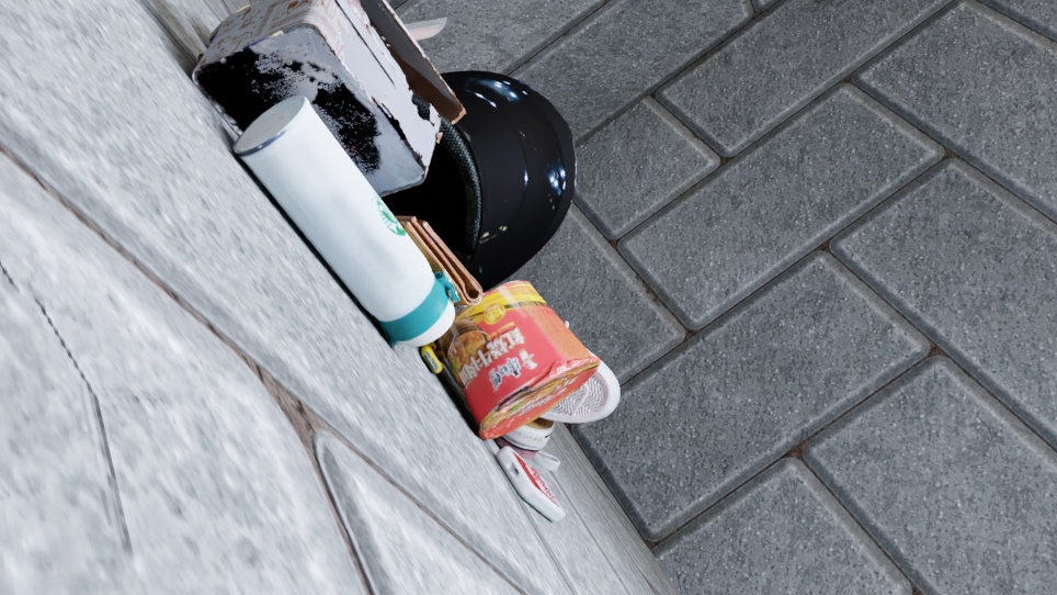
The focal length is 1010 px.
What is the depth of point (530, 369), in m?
0.934
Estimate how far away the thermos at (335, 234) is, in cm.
79.2
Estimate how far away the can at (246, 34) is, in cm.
109.1
